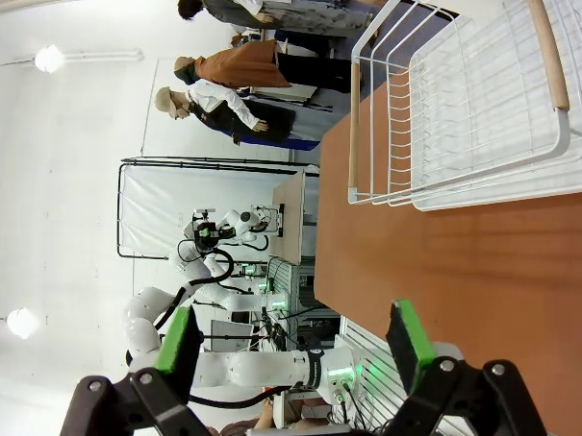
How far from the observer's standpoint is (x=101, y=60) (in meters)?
4.682

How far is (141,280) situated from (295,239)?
3.417 m

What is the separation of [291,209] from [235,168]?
162.7 centimetres

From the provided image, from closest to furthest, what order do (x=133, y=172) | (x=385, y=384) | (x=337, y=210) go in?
(x=385, y=384)
(x=337, y=210)
(x=133, y=172)

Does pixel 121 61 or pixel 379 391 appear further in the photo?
pixel 121 61

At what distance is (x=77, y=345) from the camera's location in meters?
4.333

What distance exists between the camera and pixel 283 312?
2.108 m

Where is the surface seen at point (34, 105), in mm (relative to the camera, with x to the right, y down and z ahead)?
(-4142, -1841, 4296)

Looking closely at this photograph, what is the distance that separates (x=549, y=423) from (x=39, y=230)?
5.753m

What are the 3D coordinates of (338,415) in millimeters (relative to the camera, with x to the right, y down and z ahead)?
(160, 679, 1054)

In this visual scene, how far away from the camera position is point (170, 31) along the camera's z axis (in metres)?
4.488

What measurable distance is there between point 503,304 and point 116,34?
5678 mm

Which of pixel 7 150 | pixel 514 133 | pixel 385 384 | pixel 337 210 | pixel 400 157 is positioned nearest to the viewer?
pixel 514 133

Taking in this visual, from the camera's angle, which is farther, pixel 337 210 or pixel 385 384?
pixel 337 210

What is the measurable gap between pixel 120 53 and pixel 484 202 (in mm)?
5799

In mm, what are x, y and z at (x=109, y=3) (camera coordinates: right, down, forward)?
(-2525, -2984, 3682)

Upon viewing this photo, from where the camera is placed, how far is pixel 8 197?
4112 millimetres

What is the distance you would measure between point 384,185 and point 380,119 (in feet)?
0.564

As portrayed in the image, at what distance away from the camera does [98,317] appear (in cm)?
450.0

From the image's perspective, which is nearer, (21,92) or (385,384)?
(385,384)

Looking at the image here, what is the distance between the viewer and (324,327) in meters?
2.322

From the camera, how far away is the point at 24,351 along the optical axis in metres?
4.002

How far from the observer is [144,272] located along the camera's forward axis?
4735 mm
